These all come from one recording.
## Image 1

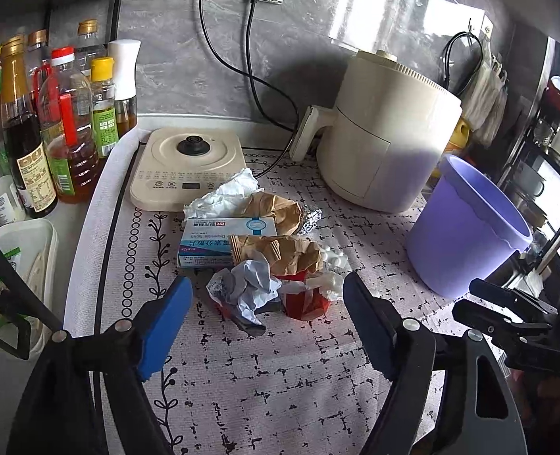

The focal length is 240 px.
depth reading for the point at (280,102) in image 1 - 45.6 cm
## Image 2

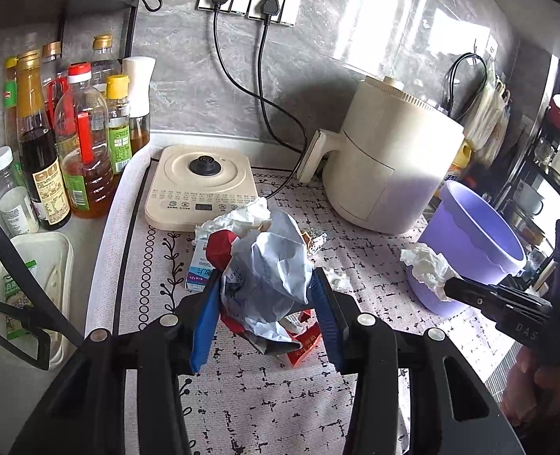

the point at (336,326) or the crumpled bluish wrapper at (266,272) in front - The point at (336,326)
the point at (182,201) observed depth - 32.7 cm
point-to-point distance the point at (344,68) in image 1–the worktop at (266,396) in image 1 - 56.7 cm
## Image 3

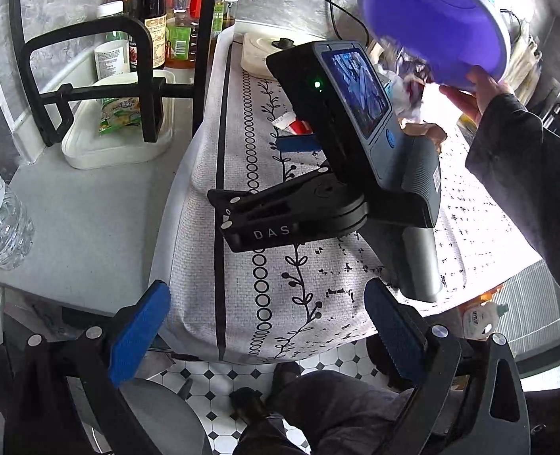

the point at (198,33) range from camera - 13.0 cm
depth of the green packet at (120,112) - 19.3 cm
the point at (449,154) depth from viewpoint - 40.4 cm
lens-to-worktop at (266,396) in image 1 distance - 18.0 cm
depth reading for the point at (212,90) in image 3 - 27.6 cm
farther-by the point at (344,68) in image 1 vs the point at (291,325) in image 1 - 18.9 cm
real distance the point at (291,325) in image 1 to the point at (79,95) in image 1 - 36.3 cm
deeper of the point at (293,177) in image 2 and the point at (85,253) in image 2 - The point at (293,177) in image 2
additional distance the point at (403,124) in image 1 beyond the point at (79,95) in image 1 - 12.2 cm
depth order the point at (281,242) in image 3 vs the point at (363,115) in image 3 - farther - The point at (281,242) in image 3
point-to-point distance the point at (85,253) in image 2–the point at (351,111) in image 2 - 48.5 cm
